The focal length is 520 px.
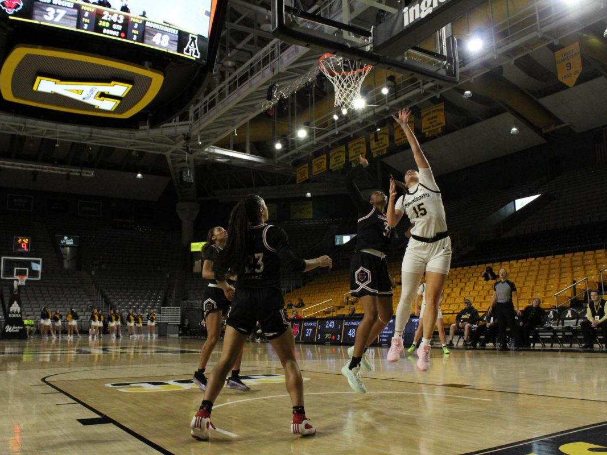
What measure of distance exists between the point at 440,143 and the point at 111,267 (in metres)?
21.2

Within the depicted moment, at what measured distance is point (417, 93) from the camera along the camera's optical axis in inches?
683

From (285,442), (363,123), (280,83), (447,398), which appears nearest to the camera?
(285,442)

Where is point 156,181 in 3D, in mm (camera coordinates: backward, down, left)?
(-33818, -3039, 9657)

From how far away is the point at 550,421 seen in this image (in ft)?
11.1

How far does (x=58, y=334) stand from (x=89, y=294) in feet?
16.0

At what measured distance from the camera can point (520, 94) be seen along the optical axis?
20.7 m

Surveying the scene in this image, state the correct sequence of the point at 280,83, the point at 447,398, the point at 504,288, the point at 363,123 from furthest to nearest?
the point at 363,123 → the point at 280,83 → the point at 504,288 → the point at 447,398

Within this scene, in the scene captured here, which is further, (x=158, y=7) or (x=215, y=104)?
(x=215, y=104)

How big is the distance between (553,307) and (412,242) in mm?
11171

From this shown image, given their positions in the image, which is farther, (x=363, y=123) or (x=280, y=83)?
(x=363, y=123)

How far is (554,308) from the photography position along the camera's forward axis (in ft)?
44.6

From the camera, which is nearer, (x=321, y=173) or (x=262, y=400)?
(x=262, y=400)

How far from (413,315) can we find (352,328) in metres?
2.11

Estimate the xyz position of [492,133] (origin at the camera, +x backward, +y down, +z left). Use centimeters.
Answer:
(-2410, -436, -877)

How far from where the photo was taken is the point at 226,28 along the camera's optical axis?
687 inches

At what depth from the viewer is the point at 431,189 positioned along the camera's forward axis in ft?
17.3

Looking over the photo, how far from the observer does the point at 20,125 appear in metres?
19.9

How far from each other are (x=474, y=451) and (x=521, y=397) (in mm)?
1963

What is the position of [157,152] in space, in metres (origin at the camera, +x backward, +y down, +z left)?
(-24.10, -3.49, 6.83)

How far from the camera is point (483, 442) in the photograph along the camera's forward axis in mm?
2892

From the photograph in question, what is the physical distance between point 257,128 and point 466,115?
9.81 m

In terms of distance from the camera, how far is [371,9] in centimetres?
796
